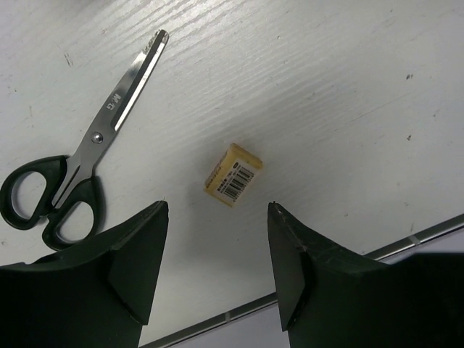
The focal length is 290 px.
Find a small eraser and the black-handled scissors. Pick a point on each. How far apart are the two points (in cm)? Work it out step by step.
Small eraser: pixel (235, 170), depth ~ 16.4 cm
Black-handled scissors: pixel (73, 184), depth ~ 17.8 cm
Offset in the image plane ~ 10.2 cm
Depth offset = 17.8 - 16.4 = 1.4 cm
Total distance = sqrt(offset in the image plane**2 + depth offset**2) = sqrt(10.2**2 + 1.4**2) = 10.3 cm
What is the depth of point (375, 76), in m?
0.155
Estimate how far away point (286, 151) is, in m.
0.172
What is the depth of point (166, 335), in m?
0.234
